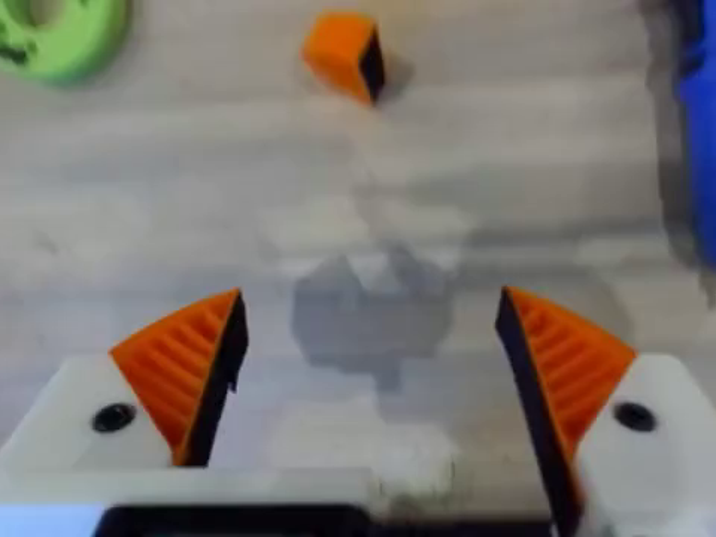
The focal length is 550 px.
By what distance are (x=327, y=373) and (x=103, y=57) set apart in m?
0.227

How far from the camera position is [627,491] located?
0.326 feet

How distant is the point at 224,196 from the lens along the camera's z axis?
325mm

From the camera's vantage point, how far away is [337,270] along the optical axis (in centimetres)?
32.3

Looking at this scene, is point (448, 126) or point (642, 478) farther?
point (448, 126)

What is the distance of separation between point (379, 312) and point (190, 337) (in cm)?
18.1

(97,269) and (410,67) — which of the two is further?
(97,269)

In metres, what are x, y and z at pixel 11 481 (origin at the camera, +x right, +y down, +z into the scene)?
(-0.065, 0.040, 0.103)

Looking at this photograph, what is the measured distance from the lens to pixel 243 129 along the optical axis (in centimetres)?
31.9

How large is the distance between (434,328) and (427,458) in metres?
0.079

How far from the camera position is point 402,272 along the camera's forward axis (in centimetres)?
31.9

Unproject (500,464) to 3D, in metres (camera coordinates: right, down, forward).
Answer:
(0.084, 0.116, 0.323)

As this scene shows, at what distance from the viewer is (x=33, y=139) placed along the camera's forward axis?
0.334 metres

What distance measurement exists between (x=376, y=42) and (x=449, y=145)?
87mm

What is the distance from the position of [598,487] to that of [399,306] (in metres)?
0.222

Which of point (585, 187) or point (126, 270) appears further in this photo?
point (126, 270)

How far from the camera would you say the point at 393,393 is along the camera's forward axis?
0.327 meters

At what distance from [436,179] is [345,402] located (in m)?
0.143

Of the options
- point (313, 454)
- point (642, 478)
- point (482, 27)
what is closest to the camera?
point (642, 478)

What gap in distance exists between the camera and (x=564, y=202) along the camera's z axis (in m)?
0.304

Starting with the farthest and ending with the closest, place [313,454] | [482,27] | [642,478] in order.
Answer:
[313,454] > [482,27] > [642,478]

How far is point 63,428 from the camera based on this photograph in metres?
0.117

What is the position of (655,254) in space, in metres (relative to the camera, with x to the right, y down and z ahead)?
(0.166, -0.008, 0.302)
